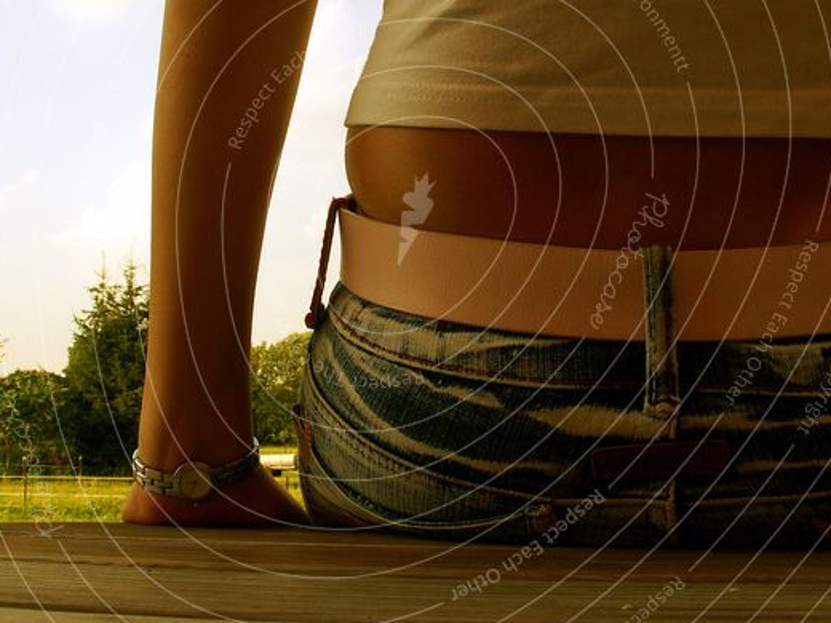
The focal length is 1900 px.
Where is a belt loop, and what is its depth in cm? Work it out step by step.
Pixel: (659, 336)
Endpoints: (656, 245), (670, 433)
Size in the image = sqrt((670 - 656)^2 + (433 - 245)^2) = 189 px
True size: about 7.5 cm
Depth = focal length * true size / size in the image = 1900 * 7.5 / 189 = 75.4 cm
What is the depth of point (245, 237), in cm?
90.0
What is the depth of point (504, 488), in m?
0.784
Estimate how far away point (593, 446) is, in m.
0.765
